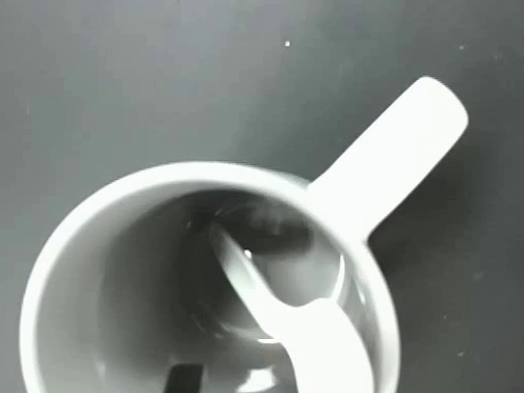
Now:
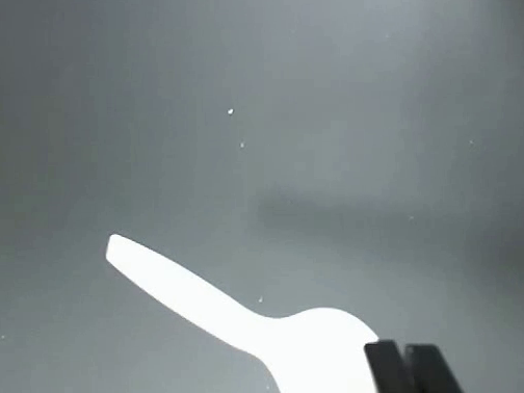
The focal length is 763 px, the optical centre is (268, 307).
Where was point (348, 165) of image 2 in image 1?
out of view
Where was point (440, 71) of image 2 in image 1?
out of view
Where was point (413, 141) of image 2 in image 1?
out of view
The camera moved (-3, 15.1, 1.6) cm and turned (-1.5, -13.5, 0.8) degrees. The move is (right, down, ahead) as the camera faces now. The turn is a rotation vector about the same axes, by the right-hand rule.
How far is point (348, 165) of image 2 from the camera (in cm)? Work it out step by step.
In image 1: out of view, so can't triangulate
Depth ~ 32.4 cm
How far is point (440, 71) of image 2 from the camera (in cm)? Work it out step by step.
In image 1: out of view, so can't triangulate
Depth ~ 30.2 cm
